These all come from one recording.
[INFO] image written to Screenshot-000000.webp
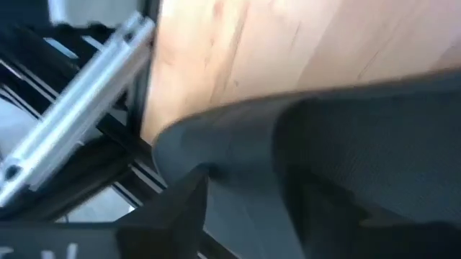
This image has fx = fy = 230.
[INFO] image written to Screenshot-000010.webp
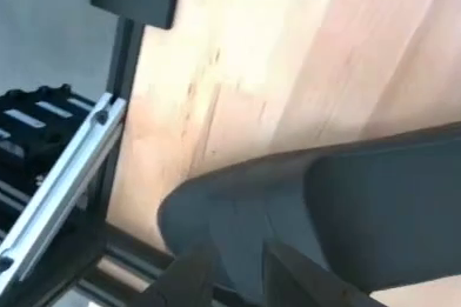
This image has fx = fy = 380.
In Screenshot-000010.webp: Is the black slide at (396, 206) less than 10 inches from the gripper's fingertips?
yep
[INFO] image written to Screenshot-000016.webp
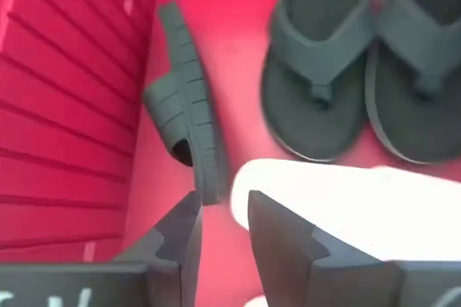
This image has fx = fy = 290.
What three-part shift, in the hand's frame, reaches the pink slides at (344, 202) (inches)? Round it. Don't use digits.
right five inches; down three inches; forward five inches
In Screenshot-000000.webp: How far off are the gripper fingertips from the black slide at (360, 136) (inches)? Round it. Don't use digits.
two inches
